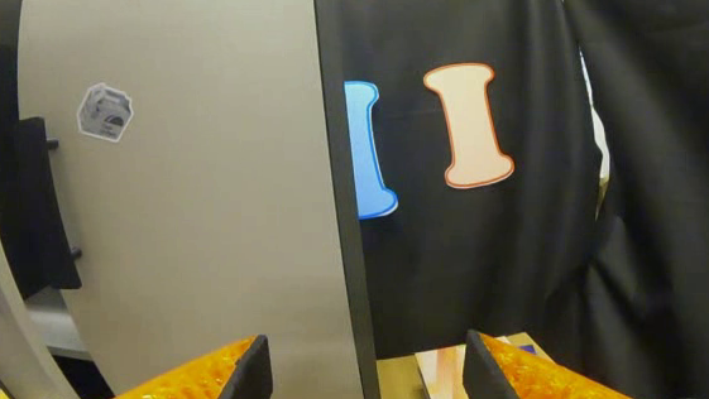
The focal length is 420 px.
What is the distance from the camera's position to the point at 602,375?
799 millimetres

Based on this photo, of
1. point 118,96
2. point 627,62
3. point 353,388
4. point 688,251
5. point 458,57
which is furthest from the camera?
point 458,57

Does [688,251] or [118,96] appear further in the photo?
[688,251]

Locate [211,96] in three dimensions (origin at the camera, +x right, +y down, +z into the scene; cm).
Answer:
(-10.5, -8.4, 27.3)

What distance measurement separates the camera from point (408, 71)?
0.846m

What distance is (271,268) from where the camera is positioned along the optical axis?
0.314 metres

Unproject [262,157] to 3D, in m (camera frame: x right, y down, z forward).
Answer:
(-0.069, -0.035, 0.292)

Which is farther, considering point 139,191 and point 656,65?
point 656,65

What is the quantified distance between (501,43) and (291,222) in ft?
2.692

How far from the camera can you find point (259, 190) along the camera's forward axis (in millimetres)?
297

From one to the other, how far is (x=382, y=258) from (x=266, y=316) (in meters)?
0.567

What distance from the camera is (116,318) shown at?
0.296 metres

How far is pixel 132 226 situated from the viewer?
0.926ft

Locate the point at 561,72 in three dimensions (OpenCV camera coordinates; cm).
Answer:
(51.0, -34.7, 84.8)

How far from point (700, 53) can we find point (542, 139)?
45.9 centimetres

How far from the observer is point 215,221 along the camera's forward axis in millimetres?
296

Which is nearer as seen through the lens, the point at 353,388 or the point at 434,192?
the point at 353,388

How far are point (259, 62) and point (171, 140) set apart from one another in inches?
3.67

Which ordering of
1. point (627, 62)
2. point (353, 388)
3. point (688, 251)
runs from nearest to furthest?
point (353, 388) → point (688, 251) → point (627, 62)

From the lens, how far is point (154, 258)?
0.958 feet

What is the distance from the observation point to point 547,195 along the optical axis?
889mm

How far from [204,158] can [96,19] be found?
15.6 cm

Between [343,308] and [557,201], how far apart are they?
0.750m
